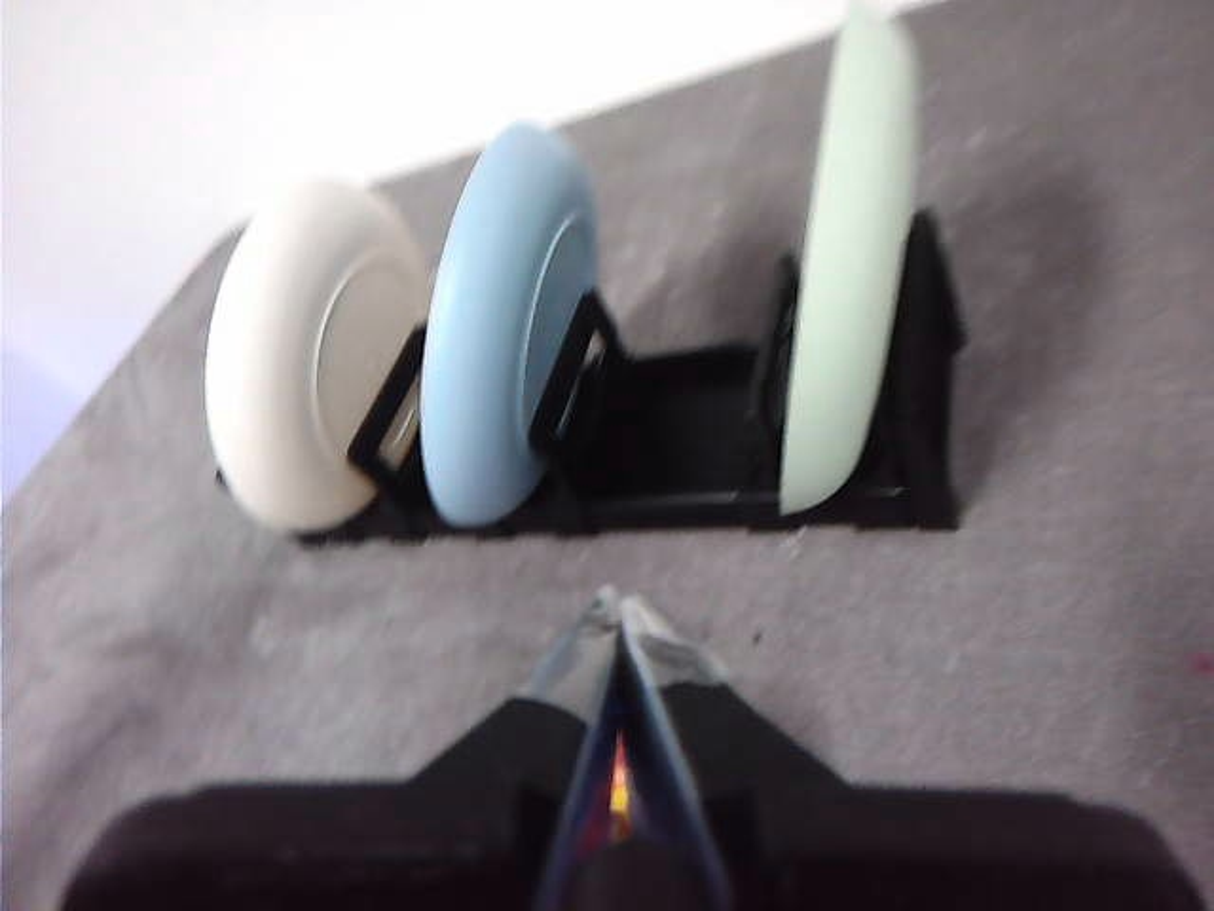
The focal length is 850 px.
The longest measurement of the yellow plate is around eighteen centimetres.
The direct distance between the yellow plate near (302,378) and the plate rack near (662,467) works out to nineteen centimetres.
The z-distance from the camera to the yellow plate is forty-two centimetres.
